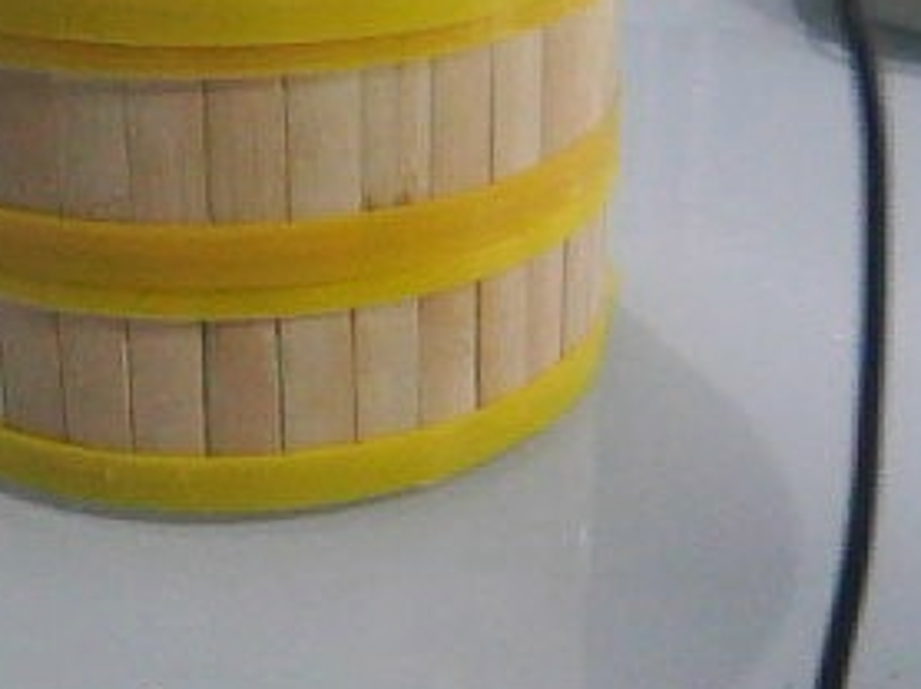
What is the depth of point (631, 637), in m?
0.364
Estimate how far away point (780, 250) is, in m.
0.542
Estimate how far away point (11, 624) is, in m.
0.369
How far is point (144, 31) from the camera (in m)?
0.354
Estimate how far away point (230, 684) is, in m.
0.351
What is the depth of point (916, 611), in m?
0.372
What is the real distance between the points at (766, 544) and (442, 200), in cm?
11.6
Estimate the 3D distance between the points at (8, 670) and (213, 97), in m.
0.133
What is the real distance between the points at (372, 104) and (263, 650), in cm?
12.5
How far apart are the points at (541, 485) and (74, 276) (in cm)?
13.2
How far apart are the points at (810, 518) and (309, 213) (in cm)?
14.8
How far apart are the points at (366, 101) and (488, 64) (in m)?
0.033
